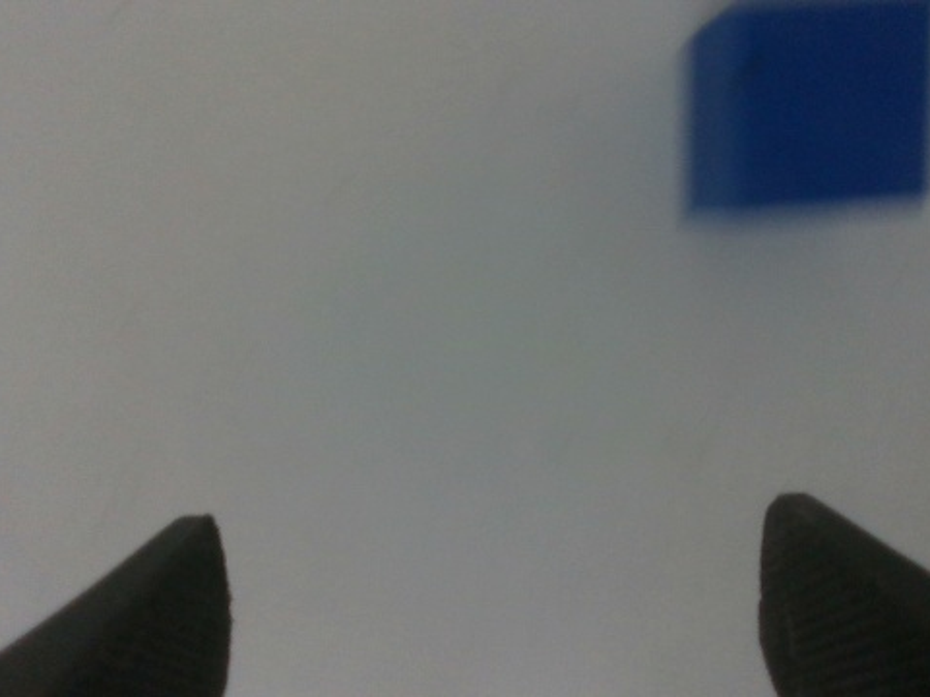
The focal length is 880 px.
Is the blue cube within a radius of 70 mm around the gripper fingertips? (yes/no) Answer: No.
